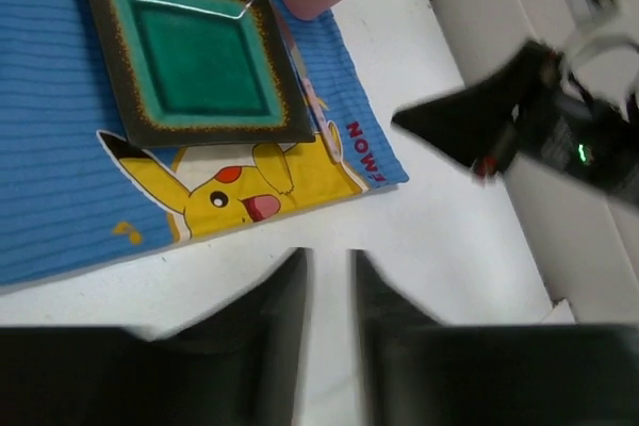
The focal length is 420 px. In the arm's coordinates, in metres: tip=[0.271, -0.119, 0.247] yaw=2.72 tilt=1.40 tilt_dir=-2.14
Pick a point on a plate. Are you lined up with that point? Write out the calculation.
Plate: at (202, 74)
Where the gripper would land if lowered straight down: (140, 338)
Offset right in the image ≈ 0.007 m
Offset up in the image ≈ 0.262 m
Image right, in the arm's axes = (cos(yaw), sin(yaw)) = (cos(2.72), sin(2.72)) = (-0.912, 0.409)
Image up, in the arm's axes = (-sin(yaw), cos(yaw)) = (-0.409, -0.912)
Move = offset right × image right + offset up × image up = 0.007 × (-0.912, 0.409) + 0.262 × (-0.409, -0.912) = (-0.114, -0.236) m
New position = tip + move = (0.271, -0.119) + (-0.114, -0.236) = (0.157, -0.355) m
Distance to move = √((-0.114)² + (-0.236)²) = 0.262 m
Lined up (within 0.02 m)? 0.262 ≥ 0.02, so no
